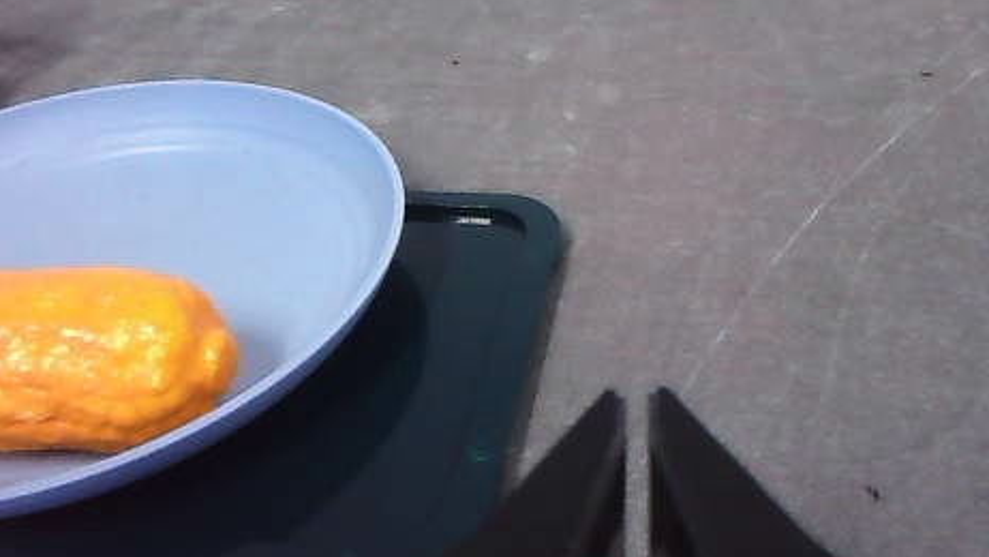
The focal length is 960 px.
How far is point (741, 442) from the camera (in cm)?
27.4
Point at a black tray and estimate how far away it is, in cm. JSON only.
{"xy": [433, 405], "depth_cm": 28.1}
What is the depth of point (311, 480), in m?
0.259
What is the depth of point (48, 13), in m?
0.527
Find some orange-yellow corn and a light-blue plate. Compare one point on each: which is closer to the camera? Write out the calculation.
Orange-yellow corn: at (71, 356), depth ~ 24.3 cm
Light-blue plate: at (253, 178), depth ~ 36.8 cm
Comparison: 24.3 < 36.8
Closer: orange-yellow corn
